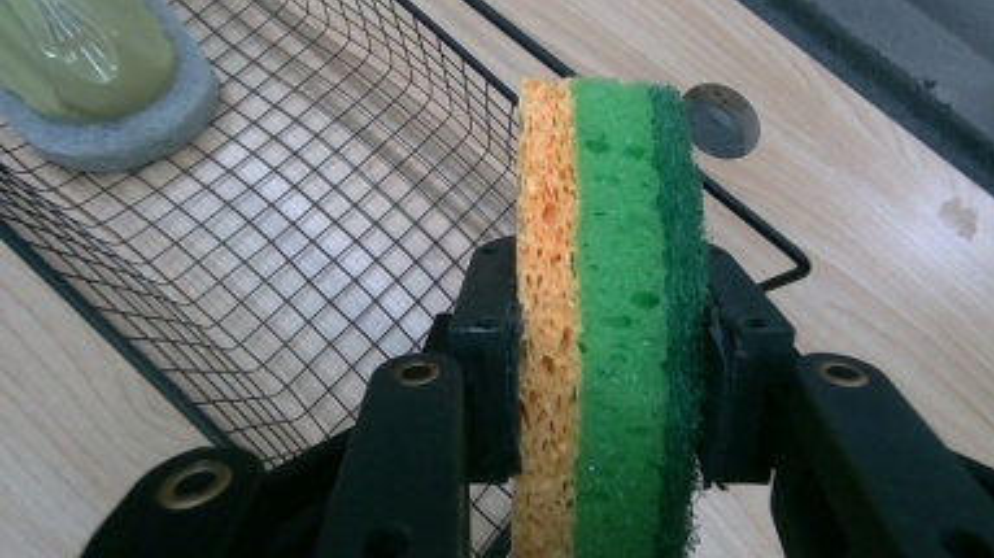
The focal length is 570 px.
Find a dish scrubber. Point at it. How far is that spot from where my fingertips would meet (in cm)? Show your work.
Where the fingertips would meet: at (594, 279), depth ≈ 11.2 cm
Dish scrubber: at (608, 234), depth ≈ 8.1 cm
Forward = object depth − fingertip depth = 8.1 − 11.2 = -3.1 cm
Right of the fingertips ≈ 0.0 cm
Down from the fingertips ≈ -0.8 cm
Distance = √(forward² + right² + down²) = √((-3.1)² + 0.0² + (-0.8)²) = 3.2 cm
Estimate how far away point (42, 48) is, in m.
0.22
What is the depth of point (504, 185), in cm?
27.6
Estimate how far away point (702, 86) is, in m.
0.33
